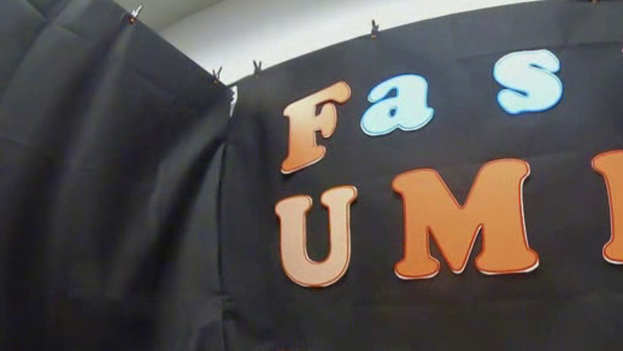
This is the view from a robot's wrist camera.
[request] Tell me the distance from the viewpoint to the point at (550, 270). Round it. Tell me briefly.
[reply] The point at (550, 270) sits about 72 centimetres away.
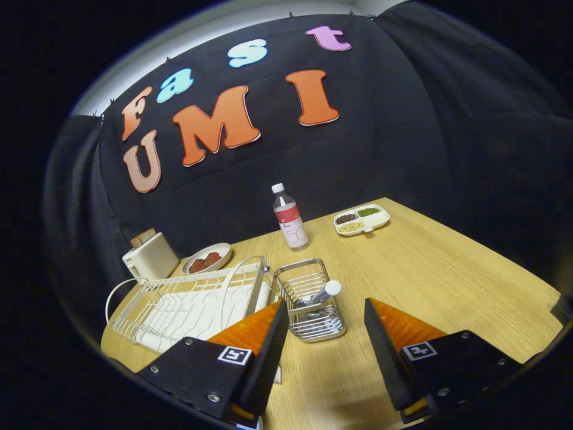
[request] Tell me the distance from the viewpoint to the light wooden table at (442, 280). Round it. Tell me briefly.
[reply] The light wooden table at (442, 280) sits about 21 centimetres away.
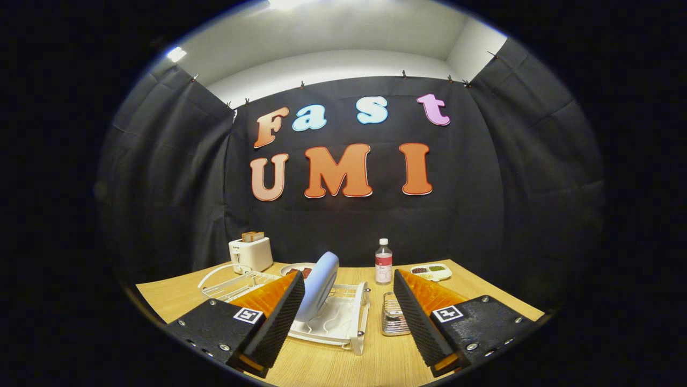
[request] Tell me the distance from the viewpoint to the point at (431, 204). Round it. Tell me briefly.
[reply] The point at (431, 204) sits about 81 centimetres away.
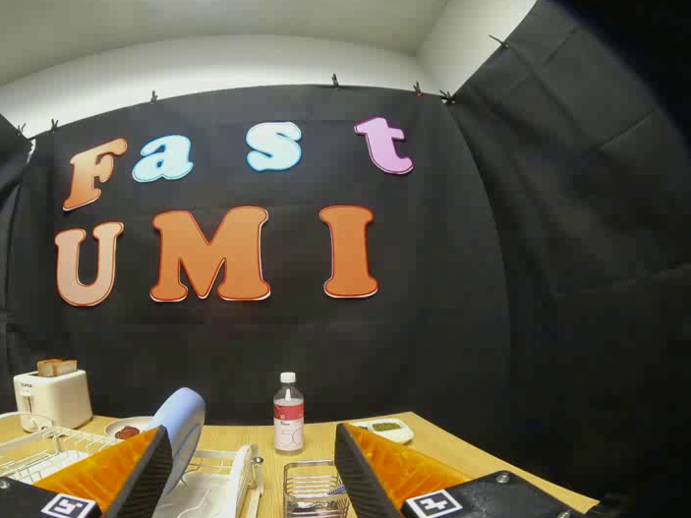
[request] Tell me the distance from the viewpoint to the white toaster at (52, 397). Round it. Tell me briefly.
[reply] The white toaster at (52, 397) sits about 38 centimetres away.
